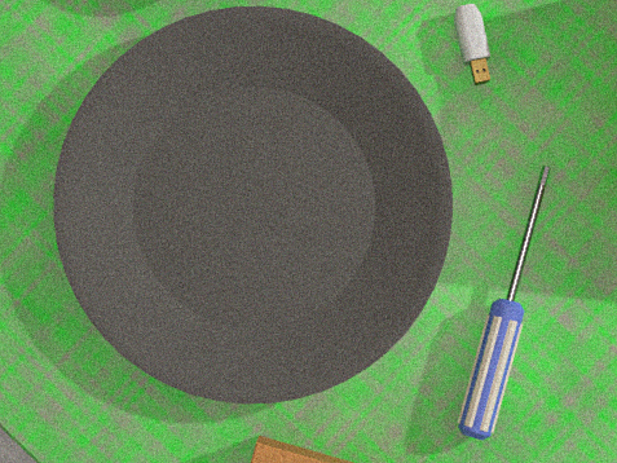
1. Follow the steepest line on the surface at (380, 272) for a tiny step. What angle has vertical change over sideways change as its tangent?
21 deg.
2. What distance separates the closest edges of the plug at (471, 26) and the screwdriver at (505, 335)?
53 millimeters.
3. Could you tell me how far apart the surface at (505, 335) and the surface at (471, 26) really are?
164 millimeters.
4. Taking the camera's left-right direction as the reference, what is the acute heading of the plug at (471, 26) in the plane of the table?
78 deg.
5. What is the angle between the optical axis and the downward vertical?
6 deg.
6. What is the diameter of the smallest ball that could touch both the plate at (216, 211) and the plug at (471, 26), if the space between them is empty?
31 millimeters.
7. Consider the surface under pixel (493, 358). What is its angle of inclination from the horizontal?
8 deg.
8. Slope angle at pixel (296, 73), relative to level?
21 deg.
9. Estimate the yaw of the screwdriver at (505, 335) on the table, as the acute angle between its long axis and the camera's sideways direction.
74 deg.
